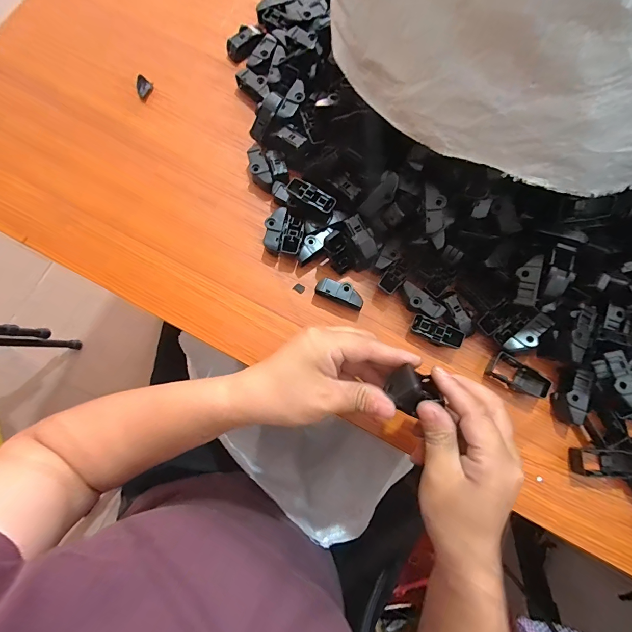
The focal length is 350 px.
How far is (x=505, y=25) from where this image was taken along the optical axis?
7.91 inches

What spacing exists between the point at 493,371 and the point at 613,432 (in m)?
0.110

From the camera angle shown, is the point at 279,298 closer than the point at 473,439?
No

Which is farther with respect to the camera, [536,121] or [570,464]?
[570,464]

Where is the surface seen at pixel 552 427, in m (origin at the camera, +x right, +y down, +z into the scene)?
(0.213, 0.101, 0.314)

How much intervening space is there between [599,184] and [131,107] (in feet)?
1.481

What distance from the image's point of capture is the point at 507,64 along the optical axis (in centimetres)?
21.3

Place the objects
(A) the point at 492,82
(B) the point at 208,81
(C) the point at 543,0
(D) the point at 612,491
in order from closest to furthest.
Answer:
(C) the point at 543,0, (A) the point at 492,82, (D) the point at 612,491, (B) the point at 208,81

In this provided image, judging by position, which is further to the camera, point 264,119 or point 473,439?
point 264,119

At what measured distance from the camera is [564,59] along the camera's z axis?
0.656ft

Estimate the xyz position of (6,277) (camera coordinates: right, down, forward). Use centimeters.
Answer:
(-119.7, -15.1, 135.0)

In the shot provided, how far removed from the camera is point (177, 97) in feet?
1.269

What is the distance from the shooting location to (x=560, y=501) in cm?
30.5

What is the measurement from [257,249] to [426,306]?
170mm

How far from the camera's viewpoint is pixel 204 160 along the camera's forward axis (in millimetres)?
373

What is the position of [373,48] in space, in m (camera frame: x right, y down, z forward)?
(0.043, -0.198, 0.259)

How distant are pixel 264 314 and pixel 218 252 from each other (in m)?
0.076

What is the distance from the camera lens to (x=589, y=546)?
0.975 feet

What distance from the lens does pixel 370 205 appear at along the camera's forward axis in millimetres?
315

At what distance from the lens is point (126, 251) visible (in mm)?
331

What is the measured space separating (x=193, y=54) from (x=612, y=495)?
1.990 feet

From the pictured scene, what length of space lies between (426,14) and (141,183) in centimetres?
28.8

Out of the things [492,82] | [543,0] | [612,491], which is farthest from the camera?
[612,491]
